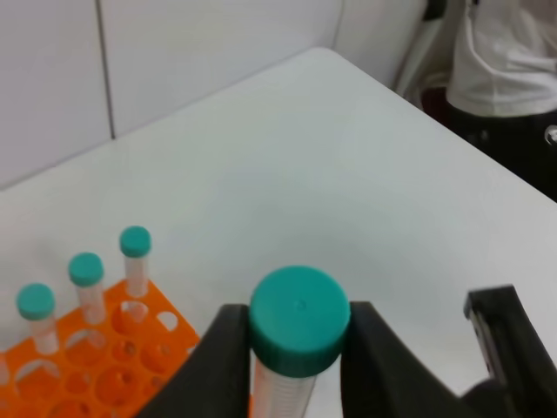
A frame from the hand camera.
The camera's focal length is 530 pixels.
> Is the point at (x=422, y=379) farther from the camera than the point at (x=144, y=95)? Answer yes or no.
No
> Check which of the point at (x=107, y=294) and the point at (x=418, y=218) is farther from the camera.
point at (x=418, y=218)
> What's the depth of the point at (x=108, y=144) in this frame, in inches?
21.6
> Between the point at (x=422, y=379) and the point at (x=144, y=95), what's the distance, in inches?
20.2
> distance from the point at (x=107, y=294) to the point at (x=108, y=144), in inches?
9.0
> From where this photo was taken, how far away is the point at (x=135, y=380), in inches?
13.6
